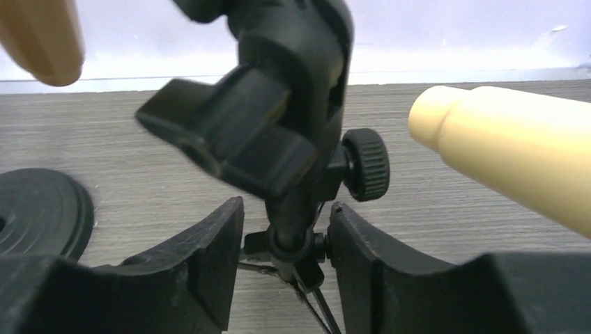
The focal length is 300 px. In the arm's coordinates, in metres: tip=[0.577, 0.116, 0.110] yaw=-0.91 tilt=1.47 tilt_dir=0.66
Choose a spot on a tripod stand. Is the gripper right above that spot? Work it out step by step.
Tripod stand: pixel (300, 69)
Spot straight below the gripper: (288, 261)
Gap right in the picture: about 0.004 m
Gap up in the picture: about -0.030 m, after correcting for the viewing angle (in raw pixels, the point is above the landing spot)
Picture right, in the arm's axes = (cos(yaw), sin(yaw)) = (cos(-0.91), sin(-0.91)) = (0.614, -0.790)
Picture up, in the arm's axes = (-sin(yaw), cos(yaw)) = (0.790, 0.614)
Move = gap right * picture right + gap up * picture up = 0.004 * (0.614, -0.790) + (-0.030) * (0.790, 0.614) = (-0.021, -0.022) m
Target = tip + move = (0.577, 0.116) + (-0.021, -0.022) = (0.556, 0.094) m
Distance to move = sqrt((-0.021)^2 + (-0.022)^2) = 0.030 m
Lined up (within 0.02 m)? 0.030 >= 0.02, so no
